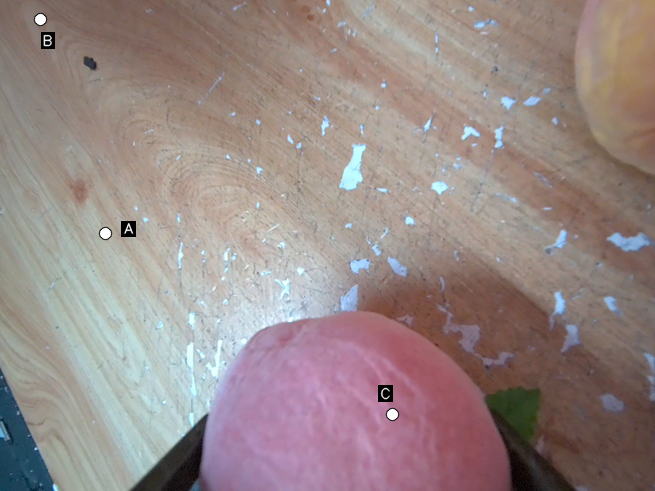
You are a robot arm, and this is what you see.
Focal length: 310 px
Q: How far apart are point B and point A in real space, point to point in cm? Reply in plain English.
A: Roughly 16.7 centimetres in a straight line.
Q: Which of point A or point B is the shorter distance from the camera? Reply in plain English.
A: Going with point A.
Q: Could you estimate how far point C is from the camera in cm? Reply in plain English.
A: It's about 6.0 centimetres away.
